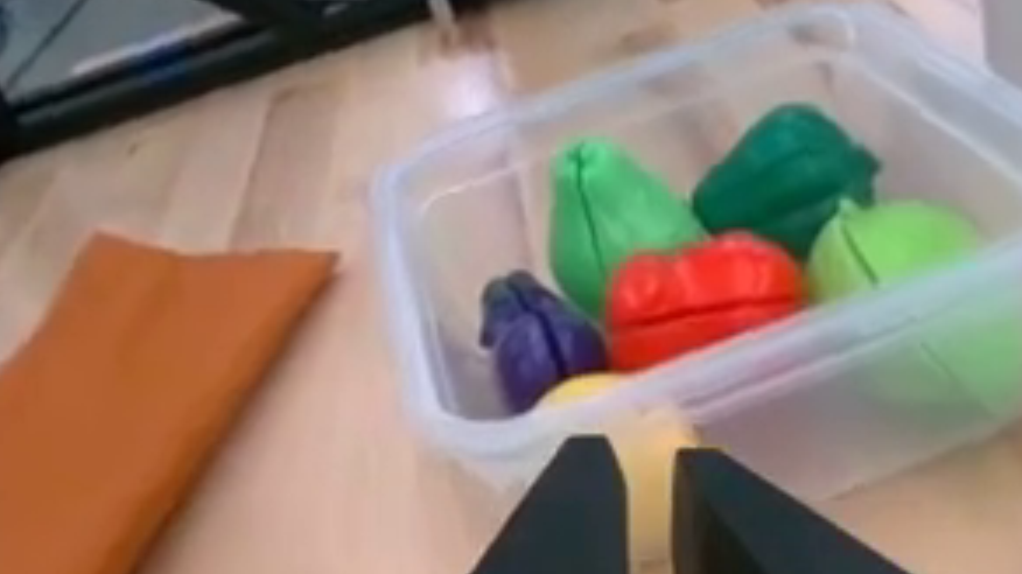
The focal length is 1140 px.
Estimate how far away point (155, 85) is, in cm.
72.6
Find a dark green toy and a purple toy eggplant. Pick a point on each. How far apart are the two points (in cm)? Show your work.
Dark green toy: pixel (796, 166), depth: about 33.9 cm
Purple toy eggplant: pixel (540, 337), depth: about 31.7 cm
Offset across the image: about 9.2 cm
Depth offset = 33.9 - 31.7 = 2.2 cm
Distance = sqrt(offset across the image^2 + depth offset^2) = sqrt(9.2^2 + 2.2^2) = 9.5 cm
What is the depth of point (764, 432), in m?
0.252
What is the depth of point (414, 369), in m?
0.260
